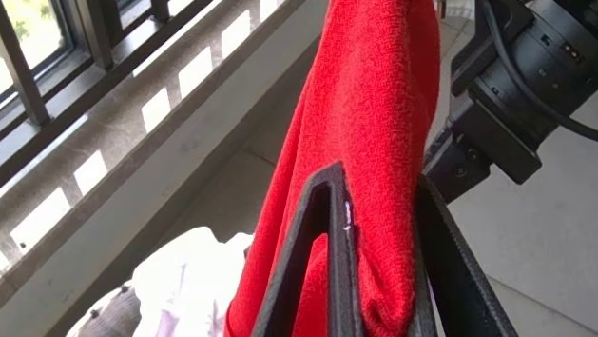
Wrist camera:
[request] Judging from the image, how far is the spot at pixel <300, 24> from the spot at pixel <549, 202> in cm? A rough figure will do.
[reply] 61 centimetres
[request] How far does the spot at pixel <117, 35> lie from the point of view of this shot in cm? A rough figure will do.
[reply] 94 centimetres
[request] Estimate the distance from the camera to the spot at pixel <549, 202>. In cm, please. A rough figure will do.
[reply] 125 centimetres
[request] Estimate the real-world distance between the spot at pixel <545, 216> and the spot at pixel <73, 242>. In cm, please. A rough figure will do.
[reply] 88 centimetres
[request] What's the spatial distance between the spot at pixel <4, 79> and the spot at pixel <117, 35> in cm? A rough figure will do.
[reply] 18 centimetres
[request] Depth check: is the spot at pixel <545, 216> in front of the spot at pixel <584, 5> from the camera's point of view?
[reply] No
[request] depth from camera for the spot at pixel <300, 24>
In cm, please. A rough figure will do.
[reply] 124 centimetres
